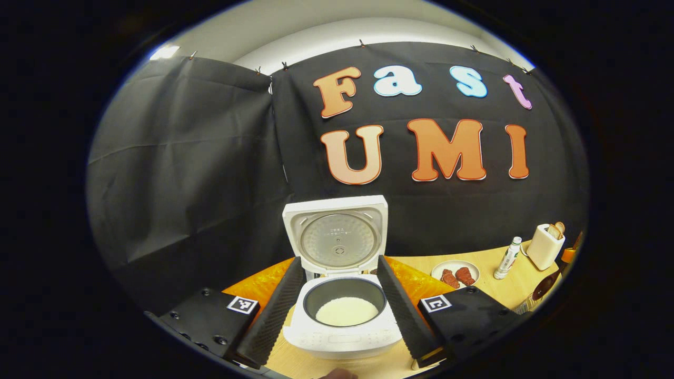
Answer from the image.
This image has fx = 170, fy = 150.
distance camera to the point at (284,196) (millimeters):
967
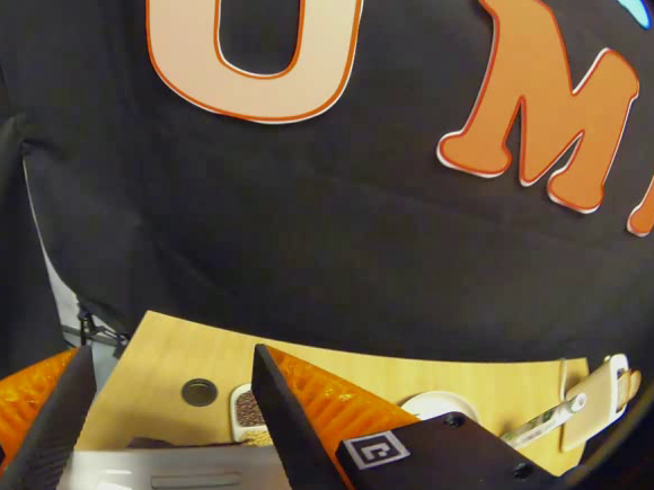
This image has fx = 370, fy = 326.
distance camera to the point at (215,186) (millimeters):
517
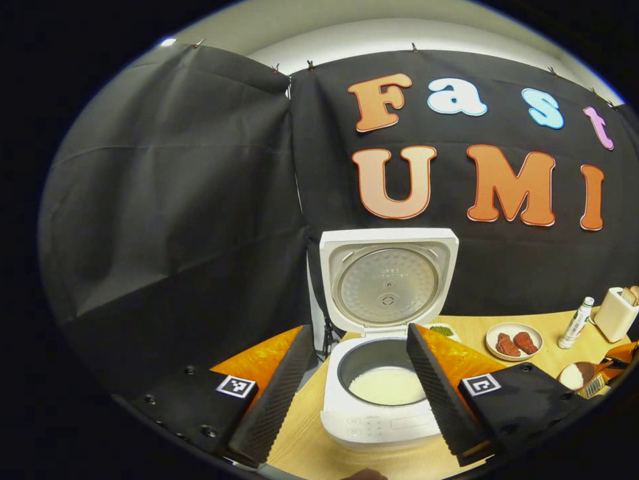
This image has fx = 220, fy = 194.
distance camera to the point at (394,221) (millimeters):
772
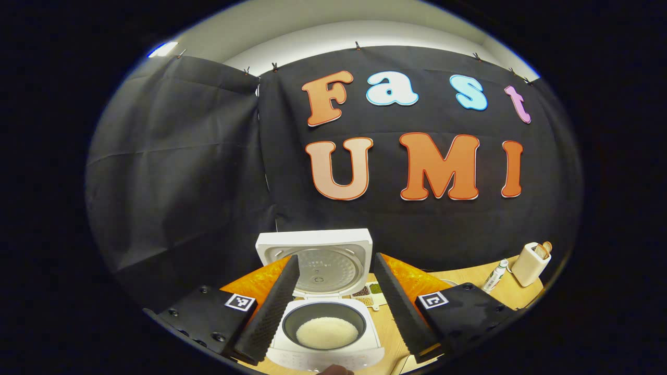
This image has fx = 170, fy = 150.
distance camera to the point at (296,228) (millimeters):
951
